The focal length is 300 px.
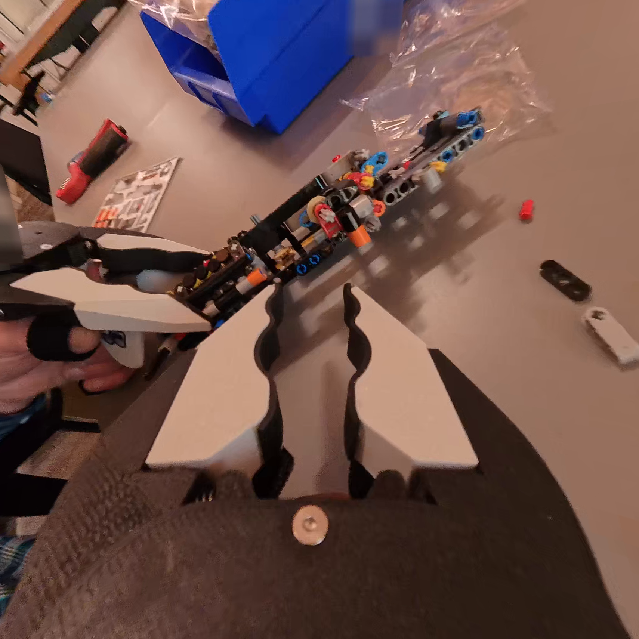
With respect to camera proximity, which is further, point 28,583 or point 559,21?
point 559,21

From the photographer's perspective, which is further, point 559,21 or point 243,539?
point 559,21

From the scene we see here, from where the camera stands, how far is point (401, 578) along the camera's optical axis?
0.044 metres

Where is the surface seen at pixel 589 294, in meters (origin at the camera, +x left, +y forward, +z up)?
(-0.120, 0.137, 0.011)

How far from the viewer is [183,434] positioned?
0.067 meters

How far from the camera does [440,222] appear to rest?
7.24 inches

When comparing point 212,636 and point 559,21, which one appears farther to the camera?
point 559,21

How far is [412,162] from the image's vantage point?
15.6 centimetres

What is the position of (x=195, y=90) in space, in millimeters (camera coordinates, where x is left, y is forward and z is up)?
(140, 333, 258)

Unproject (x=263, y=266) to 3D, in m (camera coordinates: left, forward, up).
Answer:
(0.032, 0.169, 0.030)

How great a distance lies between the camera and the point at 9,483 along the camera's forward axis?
357mm

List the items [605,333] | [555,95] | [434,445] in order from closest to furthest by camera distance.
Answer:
[434,445], [605,333], [555,95]

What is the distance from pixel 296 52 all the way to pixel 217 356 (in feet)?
0.958

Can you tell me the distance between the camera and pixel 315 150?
26.4 centimetres

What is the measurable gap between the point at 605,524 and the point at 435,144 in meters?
0.176

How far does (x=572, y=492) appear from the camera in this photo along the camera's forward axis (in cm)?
11.6

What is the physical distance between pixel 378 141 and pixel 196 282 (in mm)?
177

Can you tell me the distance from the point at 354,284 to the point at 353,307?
0.076 metres

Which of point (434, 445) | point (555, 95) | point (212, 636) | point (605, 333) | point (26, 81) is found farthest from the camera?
point (26, 81)

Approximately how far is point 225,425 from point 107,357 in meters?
0.197

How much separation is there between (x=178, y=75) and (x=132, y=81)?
443 mm

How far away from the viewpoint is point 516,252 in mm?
158

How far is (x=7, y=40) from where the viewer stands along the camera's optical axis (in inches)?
162.66
